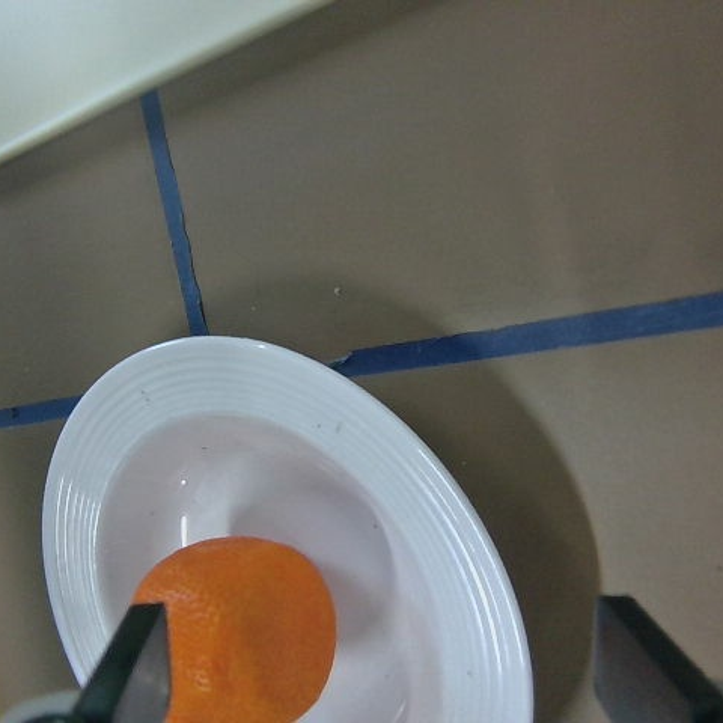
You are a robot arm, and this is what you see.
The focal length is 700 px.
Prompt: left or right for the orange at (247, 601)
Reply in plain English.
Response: Should be left.

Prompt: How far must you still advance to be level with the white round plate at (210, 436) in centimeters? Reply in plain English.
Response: Something like 12.1 centimetres.

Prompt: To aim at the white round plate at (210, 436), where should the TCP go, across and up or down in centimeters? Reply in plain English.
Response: 5.8 centimetres left and 1.5 centimetres up, roughly.

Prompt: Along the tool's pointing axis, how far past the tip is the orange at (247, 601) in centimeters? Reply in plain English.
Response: It's 8.0 centimetres.

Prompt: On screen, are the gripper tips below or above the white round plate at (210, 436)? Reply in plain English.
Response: In the image, the gripper tips are below the white round plate at (210, 436).

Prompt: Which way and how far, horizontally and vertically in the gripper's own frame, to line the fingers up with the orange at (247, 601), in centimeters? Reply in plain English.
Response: It's 3.9 centimetres left and 3.5 centimetres down.

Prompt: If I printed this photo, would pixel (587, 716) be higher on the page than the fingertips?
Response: No.

